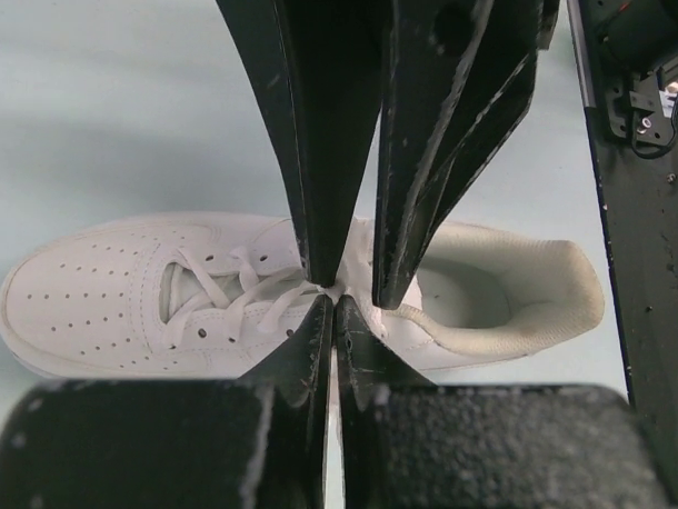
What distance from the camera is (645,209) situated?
14.91 inches

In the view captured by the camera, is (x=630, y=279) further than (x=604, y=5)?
No

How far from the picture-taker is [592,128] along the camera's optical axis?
0.391m

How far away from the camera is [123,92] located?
11.10 inches

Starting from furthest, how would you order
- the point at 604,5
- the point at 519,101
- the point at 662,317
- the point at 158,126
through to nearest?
1. the point at 604,5
2. the point at 662,317
3. the point at 158,126
4. the point at 519,101

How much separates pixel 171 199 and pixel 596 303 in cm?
24.1

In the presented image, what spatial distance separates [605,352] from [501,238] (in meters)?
0.186

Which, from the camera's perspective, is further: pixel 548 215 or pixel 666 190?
pixel 666 190

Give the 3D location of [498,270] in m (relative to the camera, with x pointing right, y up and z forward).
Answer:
(0.087, -0.009, 0.237)

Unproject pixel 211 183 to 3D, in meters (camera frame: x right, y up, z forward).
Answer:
(-0.083, 0.046, 0.282)

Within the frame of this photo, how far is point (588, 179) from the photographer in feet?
1.235

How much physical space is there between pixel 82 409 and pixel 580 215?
40.1 cm

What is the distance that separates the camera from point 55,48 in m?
0.277

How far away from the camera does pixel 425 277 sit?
271 millimetres

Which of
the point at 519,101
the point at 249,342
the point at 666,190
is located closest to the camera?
the point at 519,101

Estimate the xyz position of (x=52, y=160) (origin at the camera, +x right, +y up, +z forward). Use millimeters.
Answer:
(-172, 56, 259)

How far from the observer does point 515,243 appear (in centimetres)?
21.8

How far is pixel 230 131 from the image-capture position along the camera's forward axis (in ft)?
0.969

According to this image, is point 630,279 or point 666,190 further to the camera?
point 666,190

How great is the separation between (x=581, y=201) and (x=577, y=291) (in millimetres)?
205

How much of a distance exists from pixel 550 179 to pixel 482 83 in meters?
0.306

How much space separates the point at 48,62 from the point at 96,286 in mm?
175

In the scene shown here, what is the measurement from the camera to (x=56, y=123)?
0.869 ft
